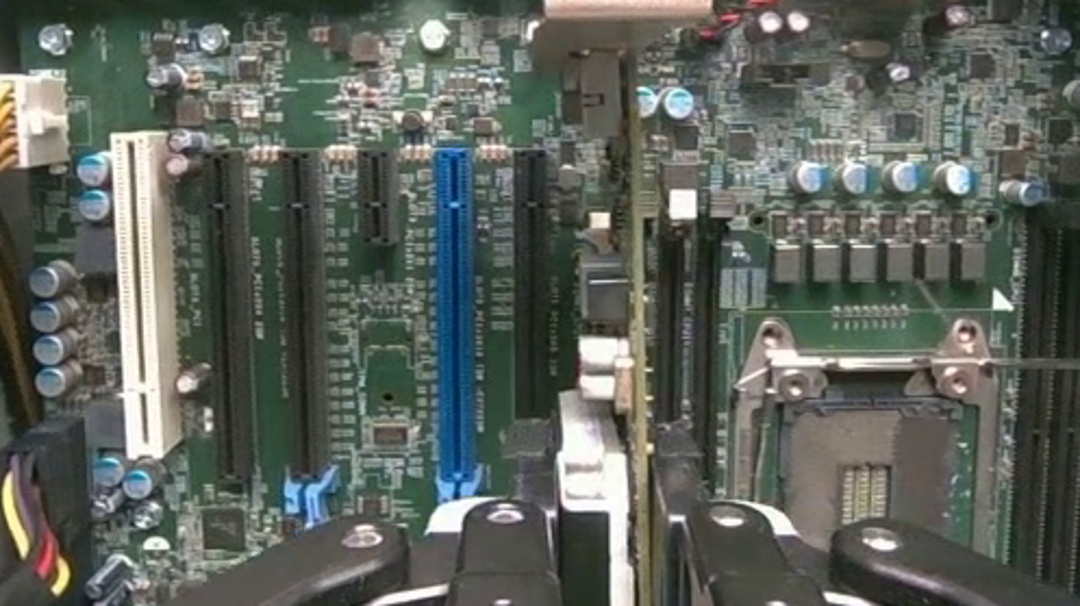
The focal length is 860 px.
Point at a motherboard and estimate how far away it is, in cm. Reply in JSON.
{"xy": [333, 231], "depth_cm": 23.3}
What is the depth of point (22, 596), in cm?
18.2
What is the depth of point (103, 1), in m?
0.23
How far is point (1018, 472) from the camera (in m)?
0.24
